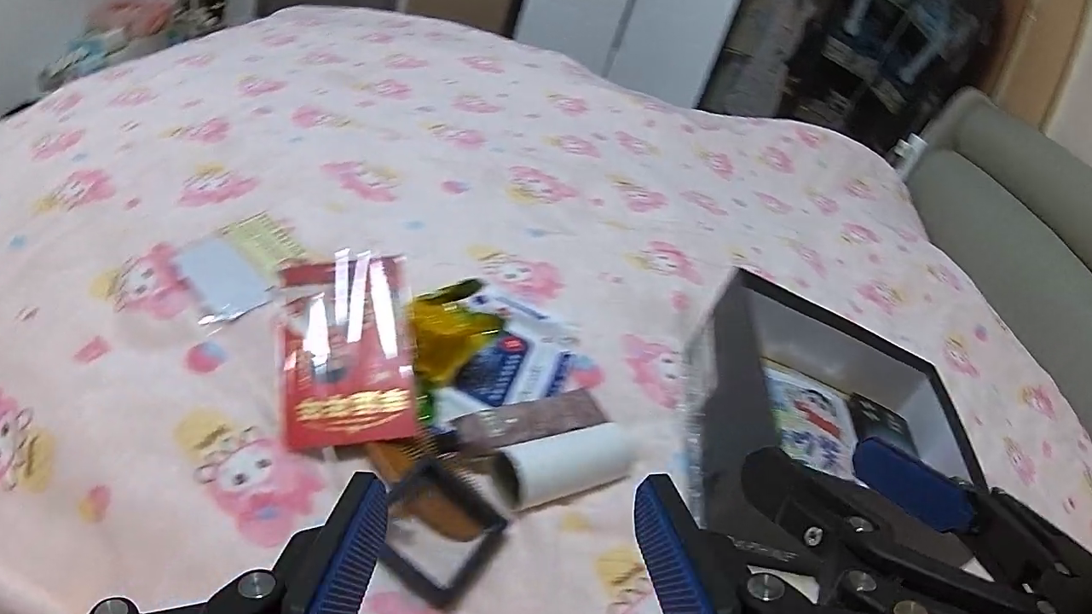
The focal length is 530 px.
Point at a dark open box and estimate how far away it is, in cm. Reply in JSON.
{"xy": [732, 423], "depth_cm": 36.4}
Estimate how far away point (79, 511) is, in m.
0.217
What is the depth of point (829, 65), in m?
1.606
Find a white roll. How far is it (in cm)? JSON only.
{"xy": [563, 466], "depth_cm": 33.7}
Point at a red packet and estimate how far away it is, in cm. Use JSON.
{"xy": [348, 364], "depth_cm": 34.1}
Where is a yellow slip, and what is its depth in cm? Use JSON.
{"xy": [274, 240], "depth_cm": 43.1}
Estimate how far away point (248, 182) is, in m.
0.488
